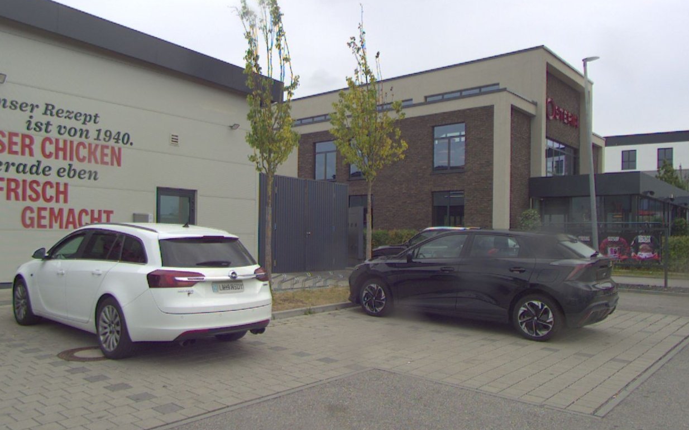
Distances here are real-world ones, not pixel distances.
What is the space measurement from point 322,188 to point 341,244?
2.17 metres

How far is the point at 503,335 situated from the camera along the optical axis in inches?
308

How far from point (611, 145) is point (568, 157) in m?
54.8

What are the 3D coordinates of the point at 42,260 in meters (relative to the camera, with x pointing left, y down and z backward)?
(4.09, 0.60, -7.06)

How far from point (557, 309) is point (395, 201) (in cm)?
1892

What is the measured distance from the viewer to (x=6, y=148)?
11.0m

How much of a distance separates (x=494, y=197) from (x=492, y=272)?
16.1 metres

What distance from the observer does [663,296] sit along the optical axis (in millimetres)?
12903

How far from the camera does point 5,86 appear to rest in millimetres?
10938

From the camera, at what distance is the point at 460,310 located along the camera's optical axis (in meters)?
8.44

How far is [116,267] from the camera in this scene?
5.78 meters

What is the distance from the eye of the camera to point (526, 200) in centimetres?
2630

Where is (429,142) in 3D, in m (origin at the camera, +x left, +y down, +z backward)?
(-3.81, -3.18, -25.77)

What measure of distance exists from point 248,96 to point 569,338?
6.50 meters

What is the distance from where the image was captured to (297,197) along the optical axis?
60.1 ft

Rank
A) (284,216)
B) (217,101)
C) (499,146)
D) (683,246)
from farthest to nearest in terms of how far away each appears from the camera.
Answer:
(499,146)
(683,246)
(284,216)
(217,101)

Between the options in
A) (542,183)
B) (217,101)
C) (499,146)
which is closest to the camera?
(217,101)

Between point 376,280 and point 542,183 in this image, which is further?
point 542,183

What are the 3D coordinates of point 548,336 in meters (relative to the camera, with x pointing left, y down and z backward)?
(-2.77, 1.61, -7.84)

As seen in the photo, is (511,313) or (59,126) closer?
(511,313)

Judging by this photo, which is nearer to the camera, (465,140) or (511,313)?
(511,313)

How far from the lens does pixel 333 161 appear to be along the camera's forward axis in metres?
29.0

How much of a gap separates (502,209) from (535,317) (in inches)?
646
